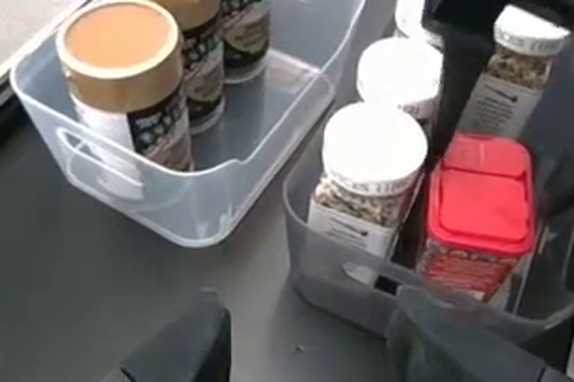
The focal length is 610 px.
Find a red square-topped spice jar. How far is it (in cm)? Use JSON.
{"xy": [479, 222], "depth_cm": 26.0}
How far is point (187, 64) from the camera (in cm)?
35.3
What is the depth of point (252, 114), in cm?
42.5
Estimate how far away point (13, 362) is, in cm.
32.1
